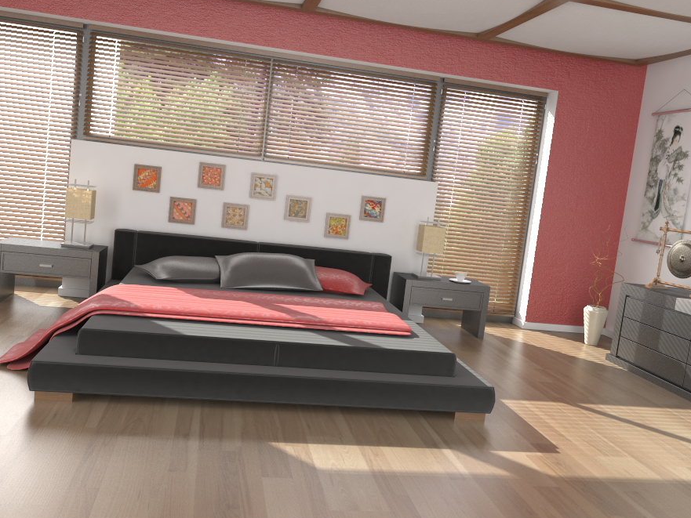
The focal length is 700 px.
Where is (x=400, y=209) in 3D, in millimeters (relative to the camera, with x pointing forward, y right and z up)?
(5780, 456, 410)

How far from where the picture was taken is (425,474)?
2.76 meters

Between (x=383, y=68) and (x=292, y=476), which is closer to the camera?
(x=292, y=476)

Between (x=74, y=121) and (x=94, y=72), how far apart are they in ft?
1.38

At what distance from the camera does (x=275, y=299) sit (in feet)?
14.2

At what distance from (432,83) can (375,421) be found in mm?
3559

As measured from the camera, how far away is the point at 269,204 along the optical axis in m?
5.58

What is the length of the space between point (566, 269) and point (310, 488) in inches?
170

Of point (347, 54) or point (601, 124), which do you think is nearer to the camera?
point (347, 54)

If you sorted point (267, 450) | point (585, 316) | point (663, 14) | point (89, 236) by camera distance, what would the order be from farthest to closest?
point (585, 316)
point (89, 236)
point (663, 14)
point (267, 450)

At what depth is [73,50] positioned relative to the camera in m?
5.43

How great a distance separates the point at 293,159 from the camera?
584 cm

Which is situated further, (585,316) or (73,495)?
(585,316)

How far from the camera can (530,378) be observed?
4.48 meters

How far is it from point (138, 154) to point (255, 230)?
1.06 m

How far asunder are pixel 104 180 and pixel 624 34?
391 centimetres

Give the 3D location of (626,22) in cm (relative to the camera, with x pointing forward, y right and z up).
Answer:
(452, 183, 154)

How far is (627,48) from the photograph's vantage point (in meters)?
5.15

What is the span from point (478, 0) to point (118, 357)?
10.0ft

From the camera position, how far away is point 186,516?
7.30 feet

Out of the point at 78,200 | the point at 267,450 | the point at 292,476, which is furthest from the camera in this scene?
the point at 78,200

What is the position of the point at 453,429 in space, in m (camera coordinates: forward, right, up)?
(3.33, 0.52, -0.82)

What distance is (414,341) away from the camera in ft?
12.3
